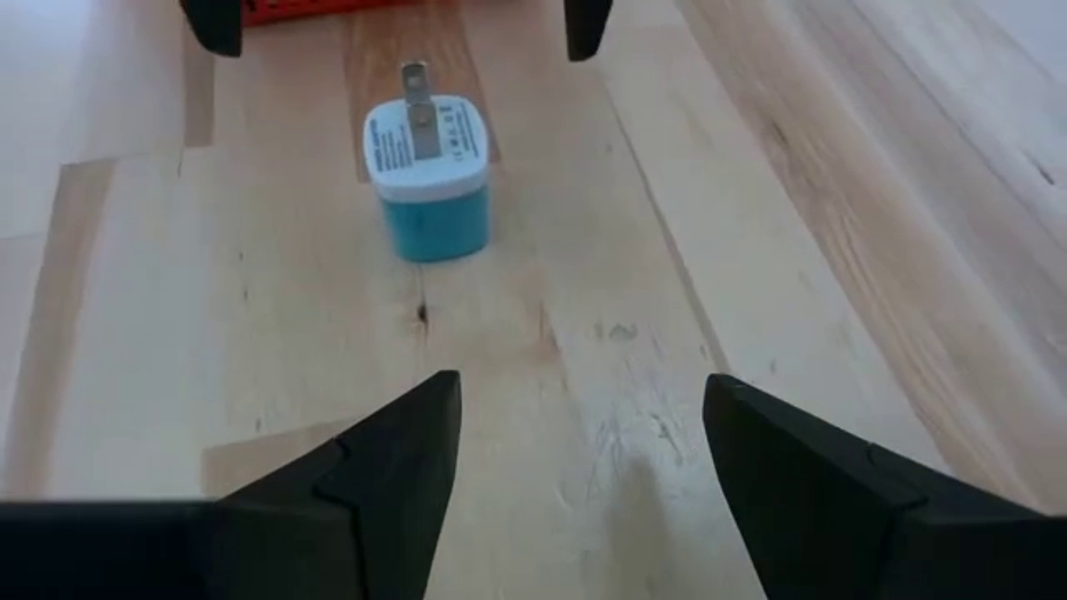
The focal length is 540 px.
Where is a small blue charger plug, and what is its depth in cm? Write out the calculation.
Position in the image: (430, 175)
Opposite edges: (364, 162), (489, 162)
Apparent size = 489 - 364 = 125 px
Real size ~ 3.0 cm
Distance = focal length * real size / apparent size = 540 * 3.0 / 125 = 13.0 cm
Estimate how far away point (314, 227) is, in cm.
16.0
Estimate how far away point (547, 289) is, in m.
0.154
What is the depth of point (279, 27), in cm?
20.1
